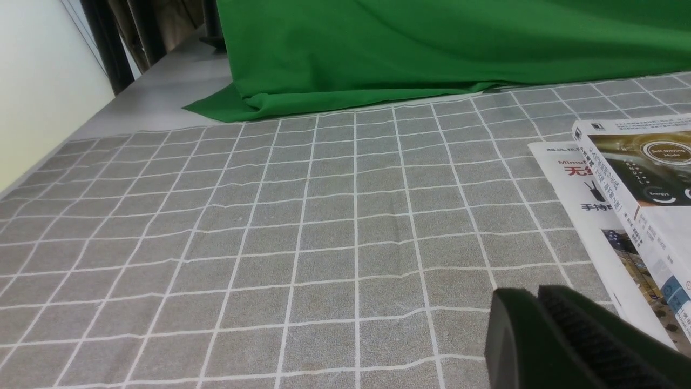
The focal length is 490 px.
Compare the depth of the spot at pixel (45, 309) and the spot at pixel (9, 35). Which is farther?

the spot at pixel (9, 35)

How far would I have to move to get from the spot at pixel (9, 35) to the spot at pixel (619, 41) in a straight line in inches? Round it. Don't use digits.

fifty-one inches

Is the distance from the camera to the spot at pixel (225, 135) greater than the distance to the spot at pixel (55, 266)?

yes

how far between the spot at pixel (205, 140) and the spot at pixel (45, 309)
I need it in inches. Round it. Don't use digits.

eleven inches

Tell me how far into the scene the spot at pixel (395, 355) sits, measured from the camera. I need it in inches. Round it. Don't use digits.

twelve inches

